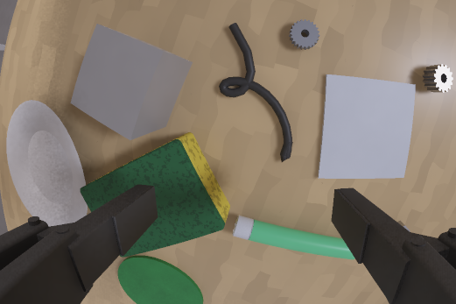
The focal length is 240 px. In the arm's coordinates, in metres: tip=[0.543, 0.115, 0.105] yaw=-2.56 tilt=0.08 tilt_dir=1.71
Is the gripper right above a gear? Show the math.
Gear: at (308, 31)
Spot straight below the gripper: (251, 161)
Error right in the image ≈ 0.040 m
Error up in the image ≈ 0.097 m
Image right, in the arm's axes = (cos(yaw), sin(yaw)) = (cos(-2.56), sin(-2.56)) = (-0.836, -0.549)
Image up, in the arm's axes = (-sin(yaw), cos(yaw)) = (0.549, -0.836)
Move = error right · image right + error up · image up = 0.040 · (-0.836, -0.549) + 0.097 · (0.549, -0.836) = (0.020, -0.103) m
New position = tip + move = (0.543, 0.115) + (0.020, -0.103) = (0.563, 0.012) m
Length of the move = √(0.020² + (-0.103)²) = 0.105 m
Lined up (within 0.02 m)? 0.105 ≥ 0.02, so no
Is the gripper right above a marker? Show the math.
Marker: at (291, 238)
Spot straight below the gripper: (251, 161)
Error right in the image ≈ 0.032 m
Error up in the image ≈ -0.059 m
Image right, in the arm's axes = (cos(yaw), sin(yaw)) = (cos(-2.56), sin(-2.56)) = (-0.836, -0.549)
Image up, in the arm's axes = (-sin(yaw), cos(yaw)) = (0.549, -0.836)
Move = error right · image right + error up · image up = 0.032 · (-0.836, -0.549) + (-0.059) · (0.549, -0.836) = (-0.059, 0.032) m
New position = tip + move = (0.543, 0.115) + (-0.059, 0.032) = (0.484, 0.147) m
Length of the move = √((-0.059)² + 0.032²) = 0.067 m
Lined up (within 0.02 m)? 0.067 ≥ 0.02, so no
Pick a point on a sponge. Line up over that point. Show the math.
Sponge: at (176, 192)
Spot straight below the gripper: (251, 161)
Error right in the image ≈ -0.050 m
Error up in the image ≈ -0.014 m
Image right, in the arm's axes = (cos(yaw), sin(yaw)) = (cos(-2.56), sin(-2.56)) = (-0.836, -0.549)
Image up, in the arm's axes = (-sin(yaw), cos(yaw)) = (0.549, -0.836)
Move = error right · image right + error up · image up = -0.050 · (-0.836, -0.549) + (-0.014) · (0.549, -0.836) = (0.034, 0.039) m
New position = tip + move = (0.543, 0.115) + (0.034, 0.039) = (0.577, 0.154) m
Length of the move = √(0.034² + 0.039²) = 0.052 m
Already lined up (within 0.02 m)? 0.052 ≥ 0.02, so no
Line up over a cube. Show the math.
Cube: at (129, 82)
Spot straight below the gripper: (251, 161)
Error right in the image ≈ -0.068 m
Error up in the image ≈ 0.059 m
Image right, in the arm's axes = (cos(yaw), sin(yaw)) = (cos(-2.56), sin(-2.56)) = (-0.836, -0.549)
Image up, in the arm's axes = (-sin(yaw), cos(yaw)) = (0.549, -0.836)
Move = error right · image right + error up · image up = -0.068 · (-0.836, -0.549) + 0.059 · (0.549, -0.836) = (0.089, -0.012) m
New position = tip + move = (0.543, 0.115) + (0.089, -0.012) = (0.632, 0.103) m
Length of the move = √(0.089² + (-0.012)²) = 0.090 m
Already lined up (within 0.02 m)? 0.090 ≥ 0.02, so no
